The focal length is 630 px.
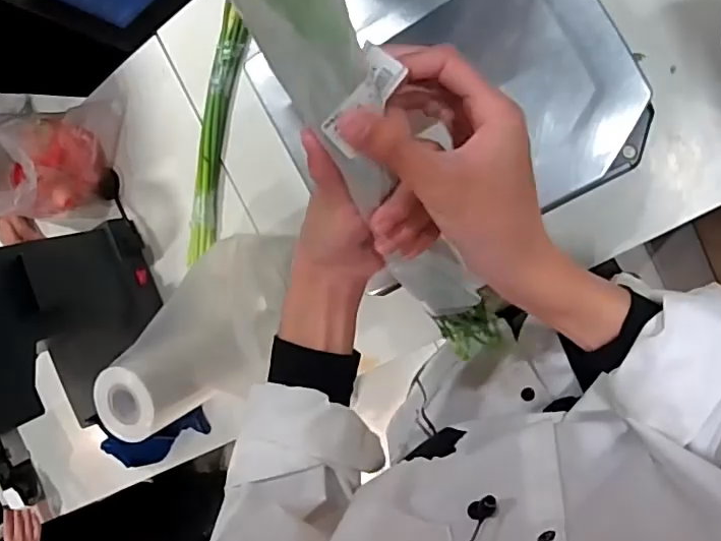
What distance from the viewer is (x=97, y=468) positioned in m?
1.00

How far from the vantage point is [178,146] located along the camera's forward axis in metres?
0.87

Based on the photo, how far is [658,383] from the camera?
1.063ft

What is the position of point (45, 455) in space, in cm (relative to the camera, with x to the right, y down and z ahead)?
(-60.6, 34.4, 105.1)

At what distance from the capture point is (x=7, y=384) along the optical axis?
2.043 ft

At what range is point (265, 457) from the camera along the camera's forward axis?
409mm

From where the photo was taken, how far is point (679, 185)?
0.67 meters

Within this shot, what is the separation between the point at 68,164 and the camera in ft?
2.77

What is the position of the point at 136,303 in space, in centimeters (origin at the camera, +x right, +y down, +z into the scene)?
(-33.4, 4.5, 89.4)

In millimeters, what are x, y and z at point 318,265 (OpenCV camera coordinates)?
(-26, -3, 399)

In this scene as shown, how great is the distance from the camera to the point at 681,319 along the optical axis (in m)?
0.31

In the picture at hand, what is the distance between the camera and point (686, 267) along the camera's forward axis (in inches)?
54.51

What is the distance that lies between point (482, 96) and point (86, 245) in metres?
0.68
